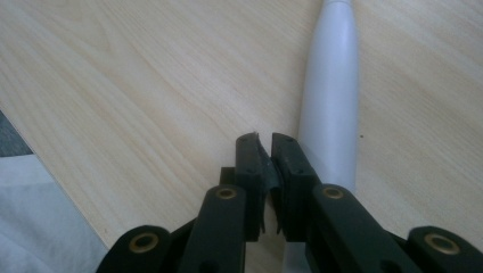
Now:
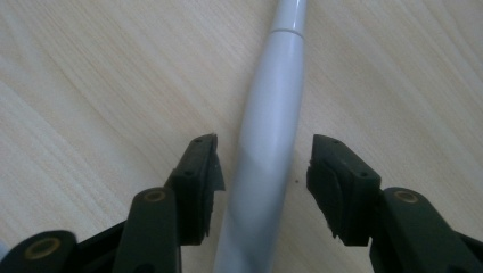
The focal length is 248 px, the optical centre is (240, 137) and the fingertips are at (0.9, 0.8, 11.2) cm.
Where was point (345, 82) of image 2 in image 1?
[394, 53]
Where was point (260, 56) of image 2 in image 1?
[314, 27]
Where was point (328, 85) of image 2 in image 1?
[378, 56]
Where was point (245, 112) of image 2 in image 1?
[305, 80]
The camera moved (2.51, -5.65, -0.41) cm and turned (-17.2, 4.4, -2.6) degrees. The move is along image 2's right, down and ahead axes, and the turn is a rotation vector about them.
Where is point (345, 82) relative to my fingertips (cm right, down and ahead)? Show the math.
In image 1: (394, 53)
Lens distortion: small
Corrected for the turn = (394, 53) rotated by (17.2, -4.4, 2.6) degrees = (396, -27)
Shift in y = -27 − 82 = -109 px
Pixels from centre = -27 − 137 = -164 px
Depth = (focal length × move down − pixels from centre × move ahead) ÷ shift = (248 × (-5.65) − (-164) × (-0.41)) ÷ (-109) = (-1401.2 − 67.24) ÷ (-109) = -1468.44 ÷ (-109) = 13.5 cm
Right of the camera = (x − centre x) × depth ÷ focal length = (345 − 240) × 13.5 ÷ 248 = 5.7 cm
Down from the camera = (y − centre y) × depth ÷ focal length = (82 − 137) × 13.5 ÷ 248 = -3.0 cm
From the fingertips = (right, down, depth) − fingertips = (5.7, -3.0, 13.5) − (0.9, 0.8, 11.2) = (4.8, -3.8, 2.3) cm
Is that point where the fingertips would close? no
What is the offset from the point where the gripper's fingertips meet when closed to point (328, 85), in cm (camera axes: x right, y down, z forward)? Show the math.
In image 1: (378, 56)
Lens distortion: small
Corrected for the turn = (378, 56) rotated by (17.2, -4.4, 2.6) degrees = (378, -25)
Shift in y = -25 − 85 = -110 px
Pixels from centre = -25 − 137 = -162 px
Depth = (focal length × move down − pixels from centre × move ahead) ÷ shift = (248 × (-5.65) − (-162) × (-0.41)) ÷ (-110) = (-1401.2 − 66.42) ÷ (-110) = -1467.62 ÷ (-110) = 13.3 cm
Right of the camera = (x − centre x) × depth ÷ focal length = (328 − 240) × 13.3 ÷ 248 = 4.7 cm
Down from the camera = (y − centre y) × depth ÷ focal length = (85 − 137) × 13.3 ÷ 248 = -2.8 cm
From the fingertips = (right, down, depth) − fingertips = (4.7, -2.8, 13.3) − (0.9, 0.8, 11.2) = (3.8, -3.6, 2.1) cm
Is that point where the fingertips would close? no
